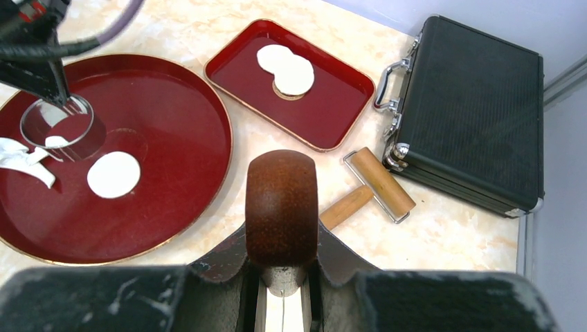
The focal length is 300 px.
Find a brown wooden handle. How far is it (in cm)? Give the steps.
Pixel: (385, 187)
Opposite edges: (356, 153), (407, 212)
Apparent size = √((407 − 356)² + (212 − 153)²) = 78 px
True size ≈ 10.3 cm
Depth = focal length × true size / apparent size = 300 × 10.3 / 78 = 39.6 cm
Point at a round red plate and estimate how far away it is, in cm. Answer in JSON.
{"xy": [160, 110], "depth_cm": 43.2}
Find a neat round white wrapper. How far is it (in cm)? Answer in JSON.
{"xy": [115, 171], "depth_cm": 38.3}
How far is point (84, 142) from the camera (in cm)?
34.6
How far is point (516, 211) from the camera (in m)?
0.396
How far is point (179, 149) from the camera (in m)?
0.411
